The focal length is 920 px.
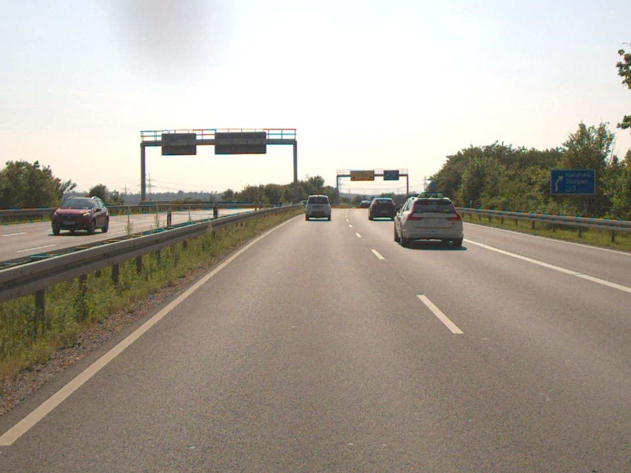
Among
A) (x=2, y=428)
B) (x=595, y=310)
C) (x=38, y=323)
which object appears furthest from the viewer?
(x=595, y=310)

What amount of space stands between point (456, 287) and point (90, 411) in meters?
9.73

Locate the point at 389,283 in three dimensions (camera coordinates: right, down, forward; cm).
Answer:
(128, 76, 1597)

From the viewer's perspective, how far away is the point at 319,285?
15.5 meters

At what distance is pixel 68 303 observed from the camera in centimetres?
1152

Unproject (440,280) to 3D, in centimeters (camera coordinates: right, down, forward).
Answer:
(224, 75, 1647)

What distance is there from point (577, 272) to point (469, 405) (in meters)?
12.1

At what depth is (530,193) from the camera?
167 feet

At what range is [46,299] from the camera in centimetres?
1102

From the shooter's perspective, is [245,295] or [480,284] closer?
[245,295]

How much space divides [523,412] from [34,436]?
131 inches

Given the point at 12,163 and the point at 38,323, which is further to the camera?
the point at 12,163

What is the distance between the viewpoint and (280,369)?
815cm

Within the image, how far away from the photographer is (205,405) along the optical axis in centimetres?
675

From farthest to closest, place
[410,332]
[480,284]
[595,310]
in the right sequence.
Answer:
[480,284] → [595,310] → [410,332]

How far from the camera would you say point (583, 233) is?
34.5 meters

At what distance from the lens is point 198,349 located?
358 inches

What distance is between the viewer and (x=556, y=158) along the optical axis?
1879 inches

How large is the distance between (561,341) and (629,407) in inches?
120

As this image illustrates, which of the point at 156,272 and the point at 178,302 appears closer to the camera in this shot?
the point at 178,302

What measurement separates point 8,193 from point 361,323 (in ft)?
190

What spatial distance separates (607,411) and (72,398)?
12.8 feet

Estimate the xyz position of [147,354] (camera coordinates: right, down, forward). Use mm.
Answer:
(-1598, 1068, 8884)
